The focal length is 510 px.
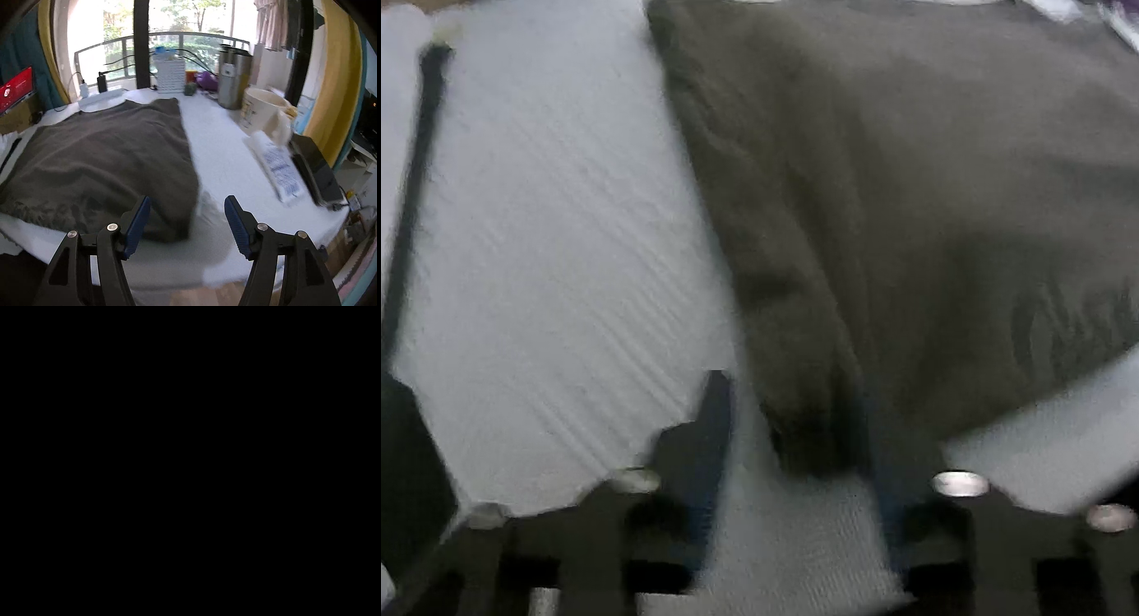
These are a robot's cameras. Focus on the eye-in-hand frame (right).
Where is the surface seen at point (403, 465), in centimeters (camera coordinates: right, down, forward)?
(-11.7, 5.4, 13.0)

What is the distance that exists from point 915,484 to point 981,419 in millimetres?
92

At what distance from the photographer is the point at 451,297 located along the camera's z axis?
0.562 ft

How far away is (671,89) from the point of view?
25.1 cm

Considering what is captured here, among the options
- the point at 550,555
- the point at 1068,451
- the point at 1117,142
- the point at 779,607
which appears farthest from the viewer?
the point at 1117,142

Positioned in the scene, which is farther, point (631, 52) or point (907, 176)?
point (631, 52)

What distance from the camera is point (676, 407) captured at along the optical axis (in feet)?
0.526

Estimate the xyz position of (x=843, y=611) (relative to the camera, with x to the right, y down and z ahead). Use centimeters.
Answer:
(2.2, 9.0, 12.7)

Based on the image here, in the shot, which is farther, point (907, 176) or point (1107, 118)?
point (1107, 118)

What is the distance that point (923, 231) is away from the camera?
207 millimetres

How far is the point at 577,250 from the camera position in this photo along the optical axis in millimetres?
190

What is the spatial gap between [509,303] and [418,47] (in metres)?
0.203

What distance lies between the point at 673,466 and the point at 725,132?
0.175 meters

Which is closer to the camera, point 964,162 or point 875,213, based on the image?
point 875,213

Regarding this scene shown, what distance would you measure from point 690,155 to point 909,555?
0.648ft

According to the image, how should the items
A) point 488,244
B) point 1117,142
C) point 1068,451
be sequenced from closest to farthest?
point 1068,451 < point 488,244 < point 1117,142

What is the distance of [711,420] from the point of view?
10.6 cm

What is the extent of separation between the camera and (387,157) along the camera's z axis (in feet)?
0.611

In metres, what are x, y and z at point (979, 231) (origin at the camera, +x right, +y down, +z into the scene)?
(0.099, -0.034, 0.211)

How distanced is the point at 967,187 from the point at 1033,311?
7.7 centimetres

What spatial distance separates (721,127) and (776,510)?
0.168 metres

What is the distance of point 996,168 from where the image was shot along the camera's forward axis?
0.792 feet

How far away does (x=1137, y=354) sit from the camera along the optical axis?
0.186 meters
